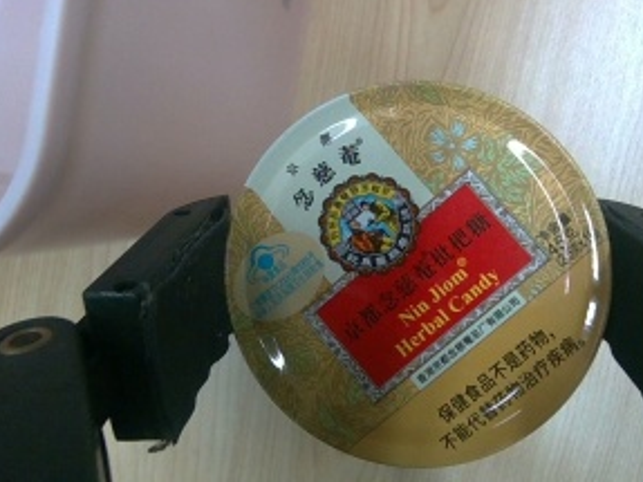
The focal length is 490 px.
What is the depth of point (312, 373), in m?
0.087
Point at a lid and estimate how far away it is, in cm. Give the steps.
Position in the image: (420, 274)
Opposite edges: (229, 274), (608, 274)
Span in the image = 608 - 229 = 379 px
Real span ≈ 6.6 cm
Depth = focal length · real span / span in the image = 490 · 6.6 / 379 = 8.5 cm
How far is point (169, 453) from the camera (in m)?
0.206
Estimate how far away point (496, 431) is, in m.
0.085
